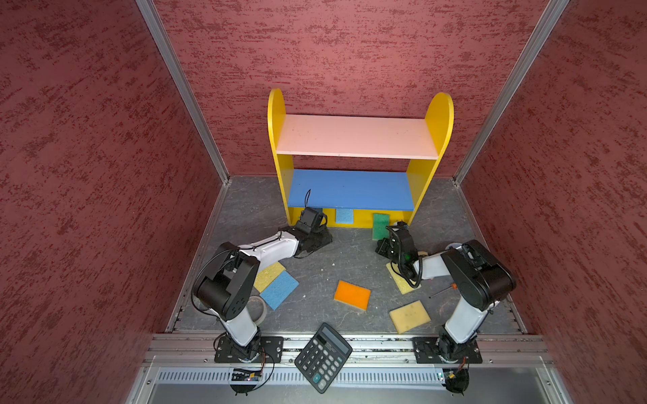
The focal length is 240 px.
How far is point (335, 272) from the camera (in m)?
0.92
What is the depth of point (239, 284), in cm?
46.3
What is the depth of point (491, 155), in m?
1.04
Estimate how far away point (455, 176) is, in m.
1.27
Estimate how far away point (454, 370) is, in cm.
73.0
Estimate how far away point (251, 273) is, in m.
0.48
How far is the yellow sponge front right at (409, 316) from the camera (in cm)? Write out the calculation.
Edges: (393, 323), (425, 310)
Physical size ≈ 11.7 cm
Size in the image = sqrt((425 - 393)^2 + (323 - 310)^2) = 35 px
Depth = focal length * physical size / size in the image = 240 * 11.7 / 35 = 80.2 cm
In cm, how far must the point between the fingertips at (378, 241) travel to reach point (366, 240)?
4.8
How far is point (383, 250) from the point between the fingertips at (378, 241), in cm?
10.7
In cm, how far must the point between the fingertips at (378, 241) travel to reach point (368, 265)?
11.2
